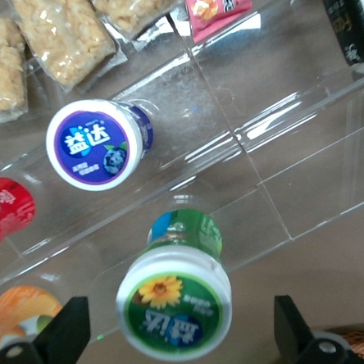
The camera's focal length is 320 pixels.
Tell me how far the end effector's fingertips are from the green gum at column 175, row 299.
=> 0.013 meters
